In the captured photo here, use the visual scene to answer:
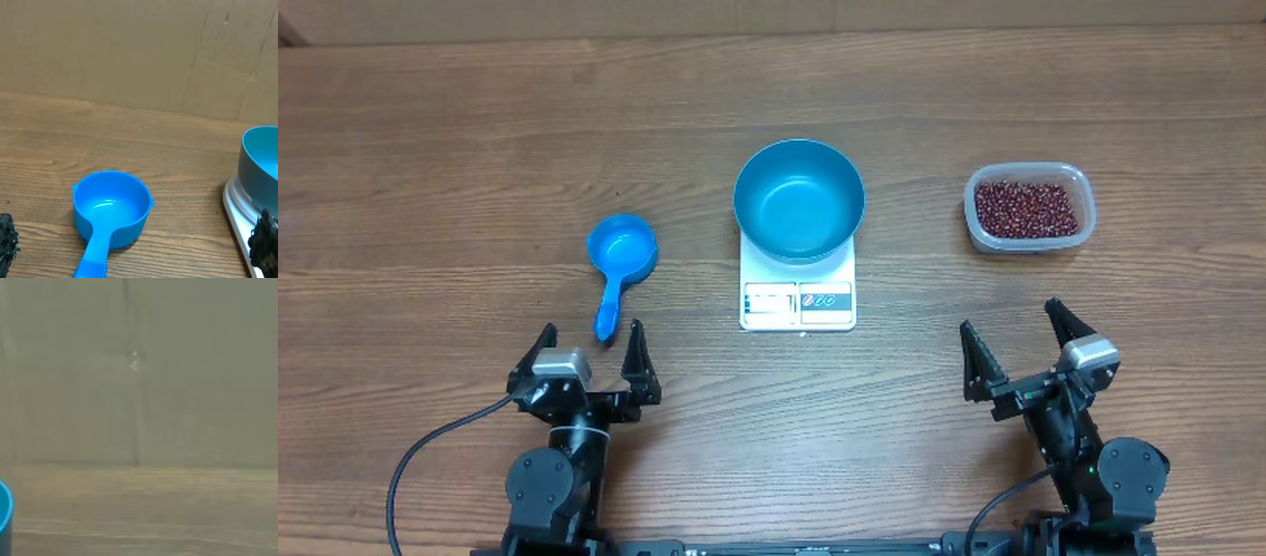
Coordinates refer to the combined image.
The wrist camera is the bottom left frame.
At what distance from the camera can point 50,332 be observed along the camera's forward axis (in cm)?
64.4

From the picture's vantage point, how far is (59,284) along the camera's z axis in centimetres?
62.5

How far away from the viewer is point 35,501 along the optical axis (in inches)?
23.40

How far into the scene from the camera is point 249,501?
1.848 ft

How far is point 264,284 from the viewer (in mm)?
576

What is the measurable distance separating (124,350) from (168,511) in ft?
0.581

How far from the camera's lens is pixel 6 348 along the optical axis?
663 mm

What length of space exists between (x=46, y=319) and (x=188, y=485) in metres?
0.229

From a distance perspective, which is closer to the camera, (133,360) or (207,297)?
(207,297)

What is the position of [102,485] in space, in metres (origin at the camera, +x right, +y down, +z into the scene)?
(-0.039, 0.072, 0.623)

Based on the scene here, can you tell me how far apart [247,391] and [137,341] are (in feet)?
0.403

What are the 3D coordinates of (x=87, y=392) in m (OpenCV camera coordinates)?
(-0.056, -0.025, 0.655)

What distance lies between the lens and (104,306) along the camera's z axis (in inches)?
24.42

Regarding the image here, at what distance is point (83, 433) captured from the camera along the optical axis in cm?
67.2

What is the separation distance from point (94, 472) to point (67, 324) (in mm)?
160

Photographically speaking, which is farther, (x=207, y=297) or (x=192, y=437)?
(x=192, y=437)
